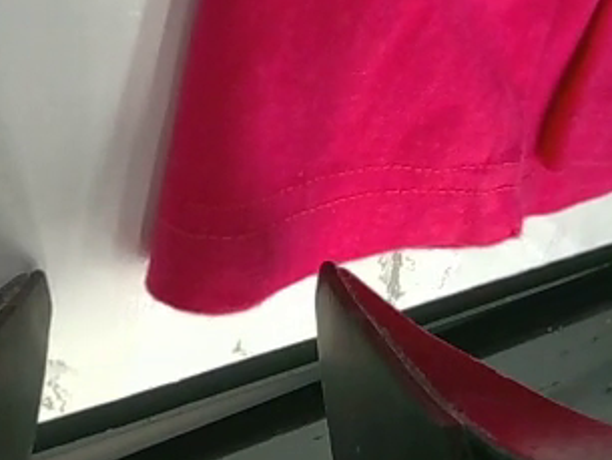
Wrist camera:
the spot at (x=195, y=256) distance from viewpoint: 15.1 cm
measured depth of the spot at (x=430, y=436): 8.4 cm
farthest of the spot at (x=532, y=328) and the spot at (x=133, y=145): The spot at (x=532, y=328)
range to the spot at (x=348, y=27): 14.0 cm
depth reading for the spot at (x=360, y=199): 16.8 cm
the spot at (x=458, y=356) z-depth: 10.6 cm
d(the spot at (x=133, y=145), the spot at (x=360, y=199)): 5.1 cm
